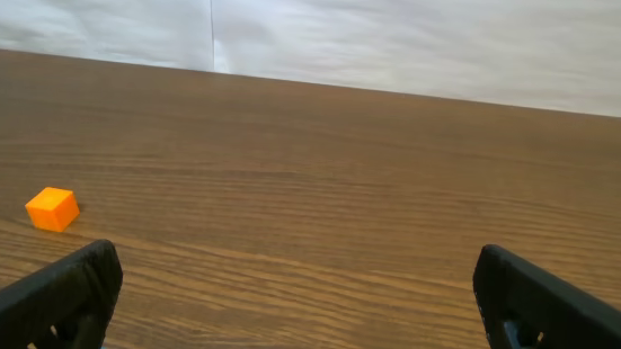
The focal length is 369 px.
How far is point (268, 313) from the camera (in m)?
0.268
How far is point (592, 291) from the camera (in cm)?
30.3
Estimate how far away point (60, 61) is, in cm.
63.7
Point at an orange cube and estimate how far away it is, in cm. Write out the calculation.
Location: (52, 211)
Edge pixels: (35, 227), (71, 191)
Size in pixels = sqrt((71 - 35)^2 + (227 - 191)^2) = 51 px
Actual size: about 4.3 cm
Depth = focal length * actual size / size in pixels = 369 * 4.3 / 51 = 31.1 cm
